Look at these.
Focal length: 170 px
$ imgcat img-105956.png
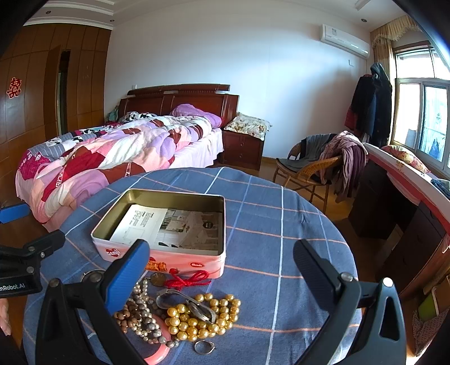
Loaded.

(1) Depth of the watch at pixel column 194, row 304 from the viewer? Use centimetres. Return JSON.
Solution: {"result_cm": 15.4}
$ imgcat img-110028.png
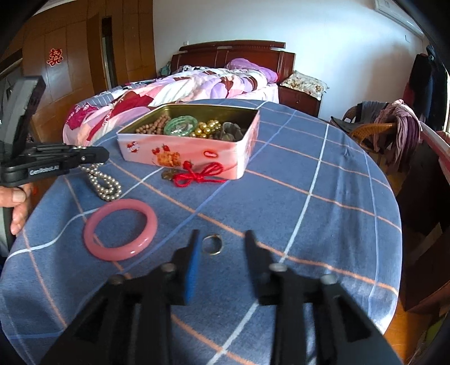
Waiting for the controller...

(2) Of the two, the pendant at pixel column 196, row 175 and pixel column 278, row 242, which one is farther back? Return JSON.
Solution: {"result": "pendant at pixel column 196, row 175"}
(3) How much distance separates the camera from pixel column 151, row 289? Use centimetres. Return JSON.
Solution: {"result_cm": 6.1}
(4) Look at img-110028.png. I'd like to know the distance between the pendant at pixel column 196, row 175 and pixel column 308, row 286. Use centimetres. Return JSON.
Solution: {"result_cm": 15.8}
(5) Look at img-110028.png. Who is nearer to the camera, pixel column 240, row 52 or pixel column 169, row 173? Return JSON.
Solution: {"result": "pixel column 169, row 173"}
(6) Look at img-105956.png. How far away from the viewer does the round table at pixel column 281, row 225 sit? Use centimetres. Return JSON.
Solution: {"result_cm": 32.0}
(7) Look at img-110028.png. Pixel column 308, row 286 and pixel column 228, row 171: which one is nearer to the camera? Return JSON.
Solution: {"result": "pixel column 308, row 286"}
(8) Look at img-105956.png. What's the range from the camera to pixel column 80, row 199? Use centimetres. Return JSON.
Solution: {"result_cm": 47.4}
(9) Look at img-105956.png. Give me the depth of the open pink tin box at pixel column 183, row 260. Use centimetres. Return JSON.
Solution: {"result_cm": 19.5}
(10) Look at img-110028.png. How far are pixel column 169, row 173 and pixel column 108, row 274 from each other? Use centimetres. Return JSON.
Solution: {"result_cm": 14.1}
